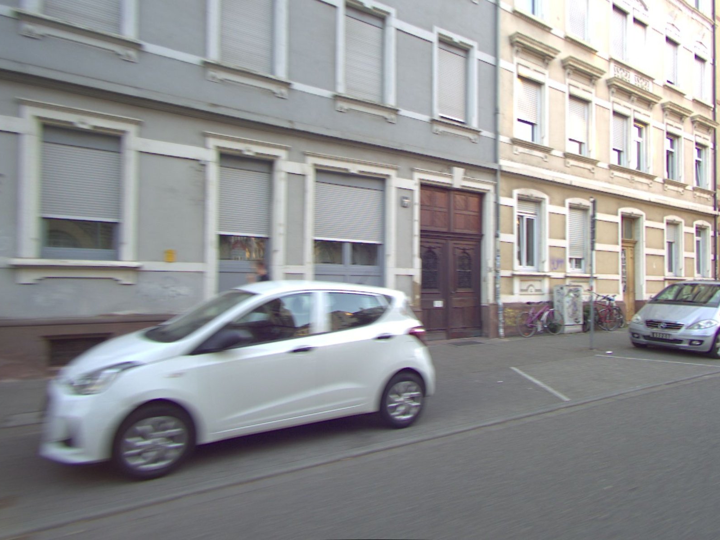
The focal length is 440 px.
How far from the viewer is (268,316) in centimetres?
531

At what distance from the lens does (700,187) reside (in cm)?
1783

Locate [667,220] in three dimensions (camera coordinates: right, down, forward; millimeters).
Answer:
(12148, -1876, 17018)

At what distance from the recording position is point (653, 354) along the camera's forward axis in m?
8.96

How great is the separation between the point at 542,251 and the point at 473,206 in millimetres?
2786

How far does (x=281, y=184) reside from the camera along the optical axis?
8.85 meters

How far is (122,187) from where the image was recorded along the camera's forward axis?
7493mm

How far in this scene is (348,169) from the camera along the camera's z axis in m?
9.61

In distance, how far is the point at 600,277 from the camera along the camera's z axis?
1432 cm

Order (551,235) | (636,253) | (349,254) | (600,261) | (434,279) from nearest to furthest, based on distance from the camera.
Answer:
1. (349,254)
2. (434,279)
3. (551,235)
4. (600,261)
5. (636,253)

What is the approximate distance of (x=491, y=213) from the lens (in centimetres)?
1180

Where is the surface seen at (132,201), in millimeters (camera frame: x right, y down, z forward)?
(-3771, -1094, 7560)

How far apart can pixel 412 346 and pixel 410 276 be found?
5663 mm

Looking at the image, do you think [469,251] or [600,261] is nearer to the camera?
[469,251]

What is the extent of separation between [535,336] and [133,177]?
9722 mm

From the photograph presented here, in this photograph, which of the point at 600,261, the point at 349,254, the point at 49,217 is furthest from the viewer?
the point at 600,261

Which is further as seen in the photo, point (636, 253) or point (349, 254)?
point (636, 253)

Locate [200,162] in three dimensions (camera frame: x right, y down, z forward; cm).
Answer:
(-284, -185, 808)

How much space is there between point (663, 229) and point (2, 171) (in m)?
20.0

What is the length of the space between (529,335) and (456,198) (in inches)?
159

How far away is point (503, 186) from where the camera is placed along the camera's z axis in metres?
12.1

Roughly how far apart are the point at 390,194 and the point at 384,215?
502 mm

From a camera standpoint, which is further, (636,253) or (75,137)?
(636,253)
